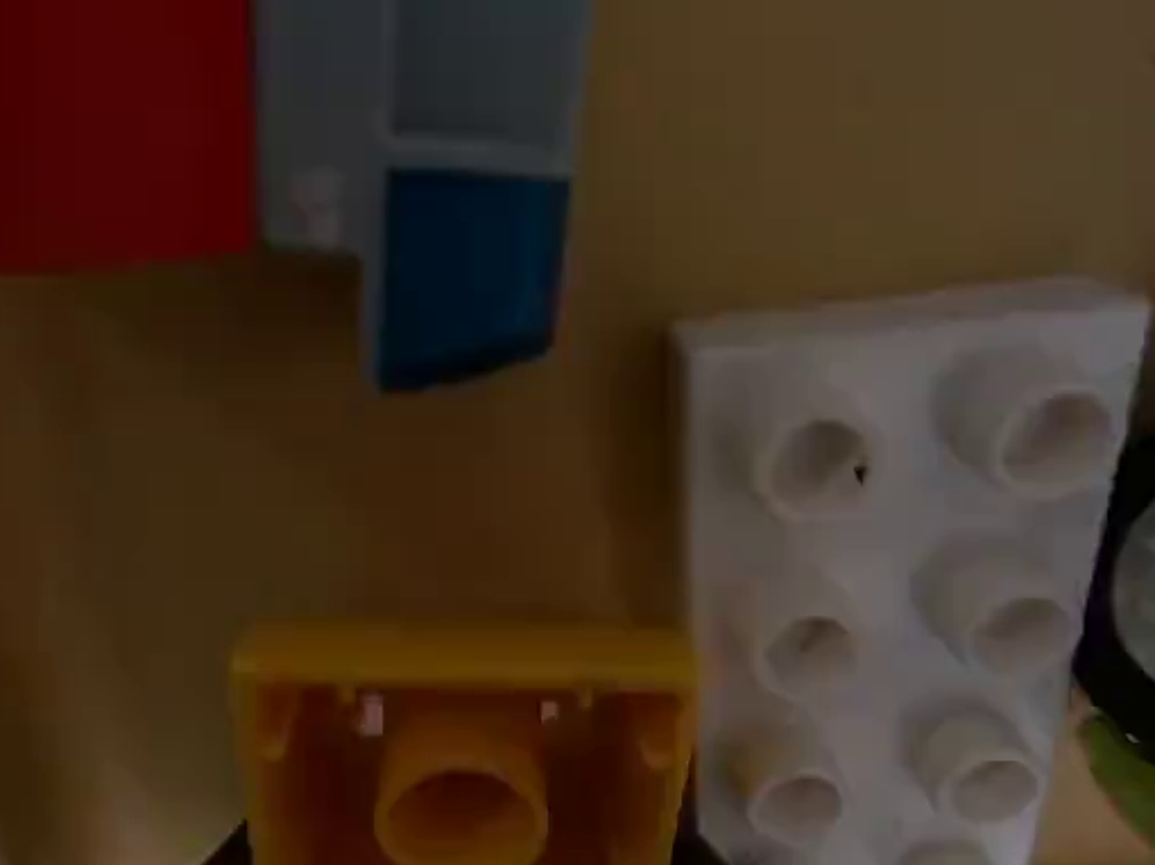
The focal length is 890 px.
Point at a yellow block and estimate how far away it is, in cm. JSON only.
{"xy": [460, 723], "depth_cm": 6.6}
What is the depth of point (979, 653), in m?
0.070
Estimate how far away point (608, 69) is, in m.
0.062
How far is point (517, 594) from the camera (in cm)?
8.1
